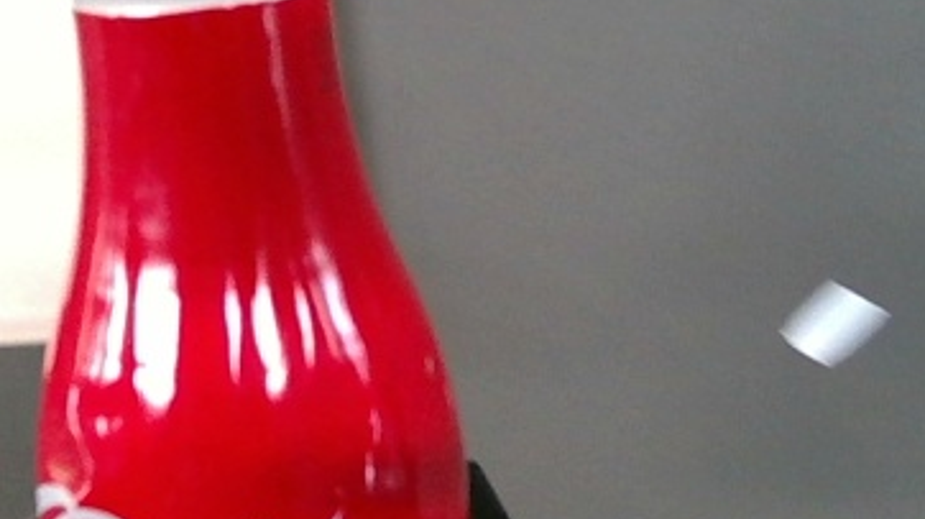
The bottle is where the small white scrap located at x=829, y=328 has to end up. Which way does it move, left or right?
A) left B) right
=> A
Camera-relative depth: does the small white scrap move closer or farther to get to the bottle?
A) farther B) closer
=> B
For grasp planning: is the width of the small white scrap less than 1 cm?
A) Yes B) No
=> B
